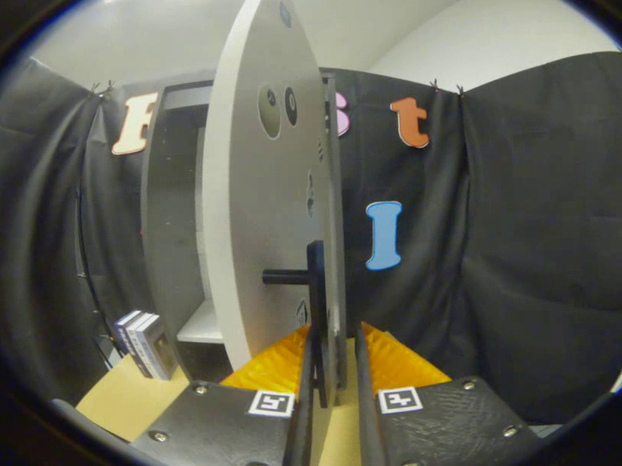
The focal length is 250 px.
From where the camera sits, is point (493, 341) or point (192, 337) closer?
point (192, 337)

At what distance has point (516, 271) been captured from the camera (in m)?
0.682

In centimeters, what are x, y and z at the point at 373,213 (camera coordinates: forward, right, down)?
(88.7, 22.7, -8.3)

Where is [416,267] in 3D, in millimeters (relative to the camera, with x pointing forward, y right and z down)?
(936, 425, 165)

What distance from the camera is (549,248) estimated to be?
54.4 centimetres

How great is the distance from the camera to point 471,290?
0.888 meters

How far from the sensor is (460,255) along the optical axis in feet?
3.153

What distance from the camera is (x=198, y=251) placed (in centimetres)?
67.7

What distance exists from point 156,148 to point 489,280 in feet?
3.860

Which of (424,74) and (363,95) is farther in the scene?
(424,74)

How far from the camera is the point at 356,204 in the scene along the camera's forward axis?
2.865 feet

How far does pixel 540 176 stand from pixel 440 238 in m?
0.507

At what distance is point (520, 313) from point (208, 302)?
3.538ft

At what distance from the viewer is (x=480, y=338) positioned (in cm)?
81.2

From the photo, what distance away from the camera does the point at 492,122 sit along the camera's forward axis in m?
0.724

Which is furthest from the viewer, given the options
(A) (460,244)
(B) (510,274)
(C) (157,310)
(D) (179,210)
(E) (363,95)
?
(A) (460,244)

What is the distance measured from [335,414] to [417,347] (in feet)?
2.374

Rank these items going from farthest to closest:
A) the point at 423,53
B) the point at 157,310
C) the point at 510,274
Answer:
1. the point at 423,53
2. the point at 510,274
3. the point at 157,310

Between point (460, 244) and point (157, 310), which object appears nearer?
point (157, 310)

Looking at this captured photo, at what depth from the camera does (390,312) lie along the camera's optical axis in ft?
3.141

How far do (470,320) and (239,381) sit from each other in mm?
1170

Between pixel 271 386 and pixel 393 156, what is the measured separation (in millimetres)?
947

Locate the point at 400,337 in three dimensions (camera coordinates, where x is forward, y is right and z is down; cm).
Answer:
(99.7, 39.8, 55.2)
